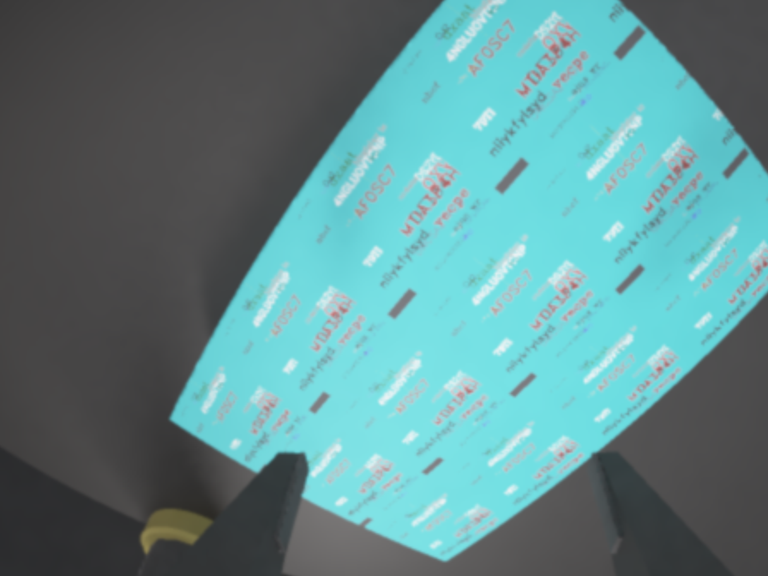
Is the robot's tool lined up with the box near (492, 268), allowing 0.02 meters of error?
no
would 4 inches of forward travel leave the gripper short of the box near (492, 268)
no
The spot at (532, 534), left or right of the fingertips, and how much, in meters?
Compared with the fingertips, the spot at (532, 534) sits off to the side by 0.053 meters right.
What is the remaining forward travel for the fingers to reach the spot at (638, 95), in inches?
The fingertips would draw level with the spot at (638, 95) after a forward move of 1.6 inches.
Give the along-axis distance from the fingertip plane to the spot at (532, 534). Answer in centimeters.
Only counting the approach direction, the spot at (532, 534) is forward of the fingertip plane by 9.5 centimeters.
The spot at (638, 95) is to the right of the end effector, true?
yes
